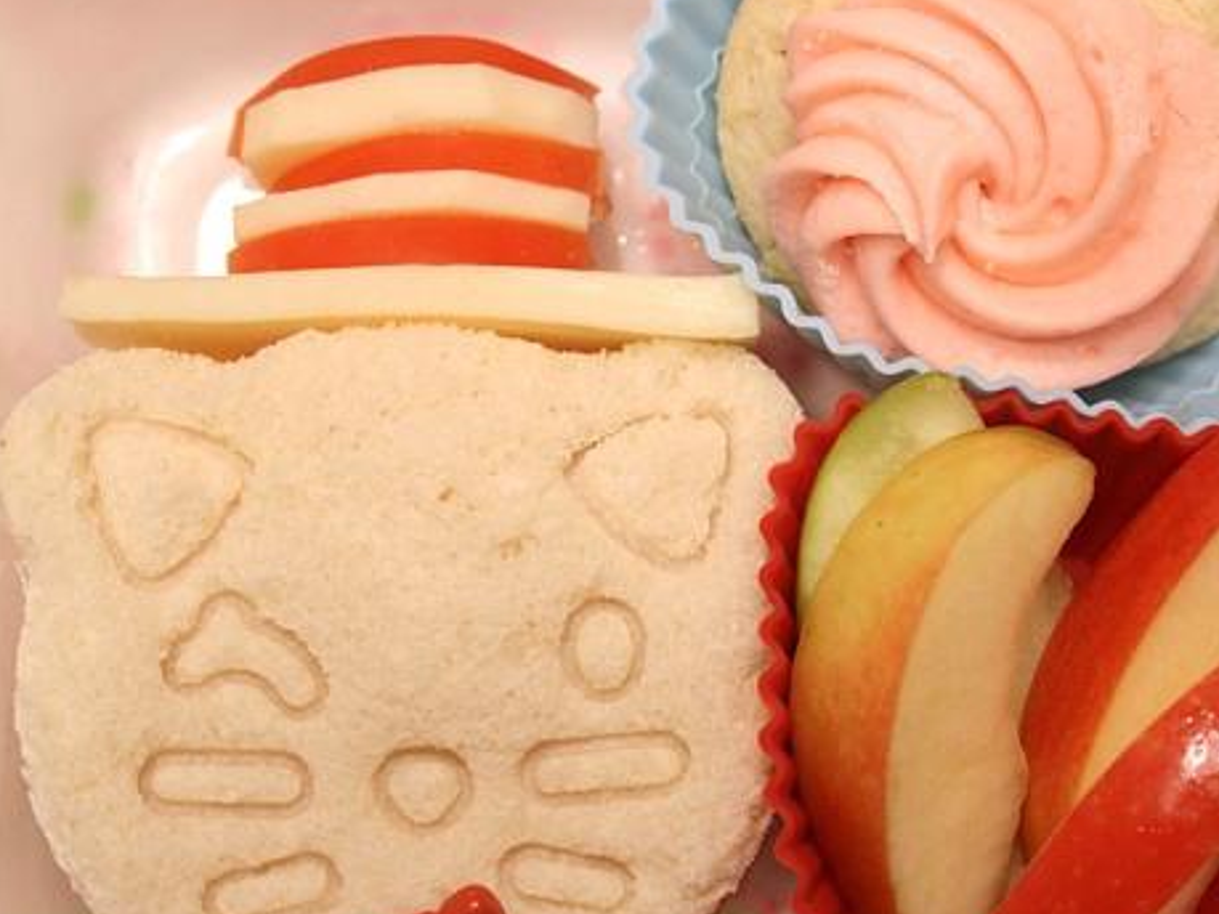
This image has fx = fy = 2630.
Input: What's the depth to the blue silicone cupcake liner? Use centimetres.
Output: 30.7 cm
